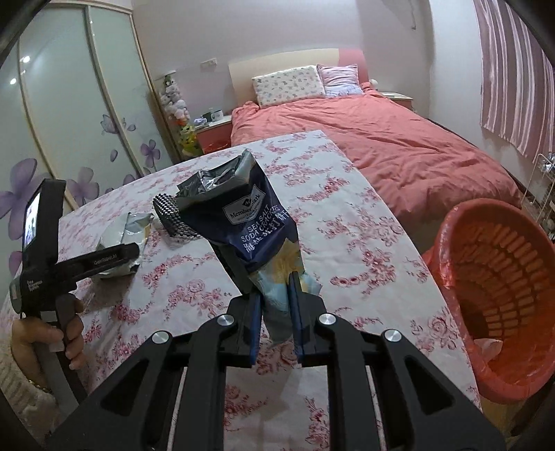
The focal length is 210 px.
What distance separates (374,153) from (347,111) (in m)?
0.804

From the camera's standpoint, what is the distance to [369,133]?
101.3 centimetres

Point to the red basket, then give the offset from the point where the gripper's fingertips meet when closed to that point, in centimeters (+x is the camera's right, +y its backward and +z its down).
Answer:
(451, 236), offset (18.8, -4.9, -2.5)

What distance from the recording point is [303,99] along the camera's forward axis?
5.741ft

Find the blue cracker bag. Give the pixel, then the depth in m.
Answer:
(242, 222), 0.096 m

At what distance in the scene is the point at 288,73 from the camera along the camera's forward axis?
167.7 centimetres

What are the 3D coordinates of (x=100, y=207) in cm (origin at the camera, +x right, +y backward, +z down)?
(-44.5, -39.3, -4.6)

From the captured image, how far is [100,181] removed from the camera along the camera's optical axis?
101.8cm

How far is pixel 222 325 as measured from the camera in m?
0.073

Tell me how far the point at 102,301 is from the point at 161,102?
2.236 meters

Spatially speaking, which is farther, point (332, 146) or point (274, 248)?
point (332, 146)

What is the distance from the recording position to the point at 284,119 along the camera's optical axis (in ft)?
4.636

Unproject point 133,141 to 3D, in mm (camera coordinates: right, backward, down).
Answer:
(-1214, -1385, -704)

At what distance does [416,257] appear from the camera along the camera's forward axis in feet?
0.530

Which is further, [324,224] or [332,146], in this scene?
[332,146]

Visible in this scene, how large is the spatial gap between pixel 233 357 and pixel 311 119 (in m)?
1.497

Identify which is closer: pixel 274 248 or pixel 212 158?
pixel 274 248

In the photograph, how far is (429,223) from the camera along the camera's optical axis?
573 mm

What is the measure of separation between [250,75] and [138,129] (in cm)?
119.5
